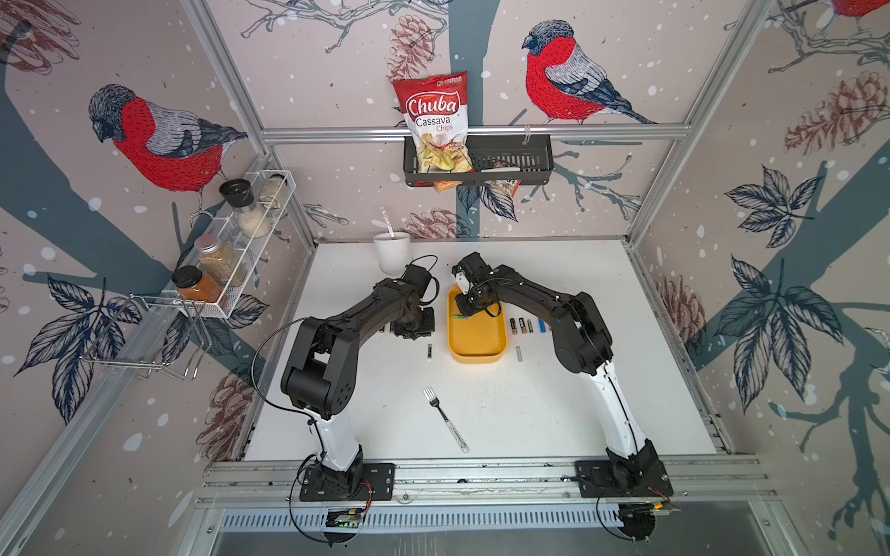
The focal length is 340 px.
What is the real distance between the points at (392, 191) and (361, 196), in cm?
11.2
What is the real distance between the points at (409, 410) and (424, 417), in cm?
4.5
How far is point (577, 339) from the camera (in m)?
0.610
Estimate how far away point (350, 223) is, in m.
1.234
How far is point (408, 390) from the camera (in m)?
0.877
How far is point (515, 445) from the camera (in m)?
0.793
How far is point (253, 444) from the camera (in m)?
0.806
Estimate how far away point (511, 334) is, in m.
0.987
